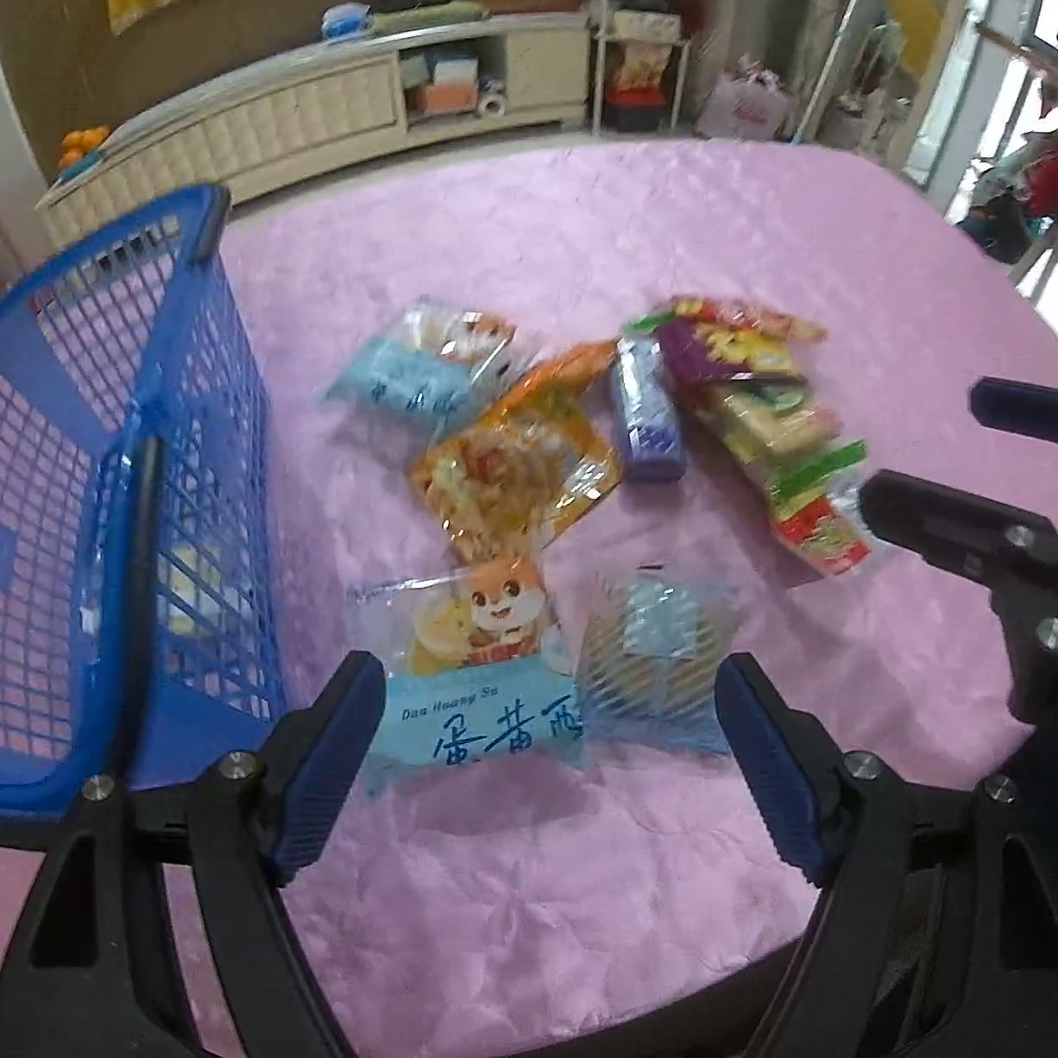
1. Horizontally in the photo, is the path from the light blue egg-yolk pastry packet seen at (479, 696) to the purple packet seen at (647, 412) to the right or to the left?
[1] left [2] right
2
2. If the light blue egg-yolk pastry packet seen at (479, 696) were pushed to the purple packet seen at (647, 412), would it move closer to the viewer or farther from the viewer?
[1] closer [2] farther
2
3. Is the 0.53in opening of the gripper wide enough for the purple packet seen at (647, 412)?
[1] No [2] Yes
1
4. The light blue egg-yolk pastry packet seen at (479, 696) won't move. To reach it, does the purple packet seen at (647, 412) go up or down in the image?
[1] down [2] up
1
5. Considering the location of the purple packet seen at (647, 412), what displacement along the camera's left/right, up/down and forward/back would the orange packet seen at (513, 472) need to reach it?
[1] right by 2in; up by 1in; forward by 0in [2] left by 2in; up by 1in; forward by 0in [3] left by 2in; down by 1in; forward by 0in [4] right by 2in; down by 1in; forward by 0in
1
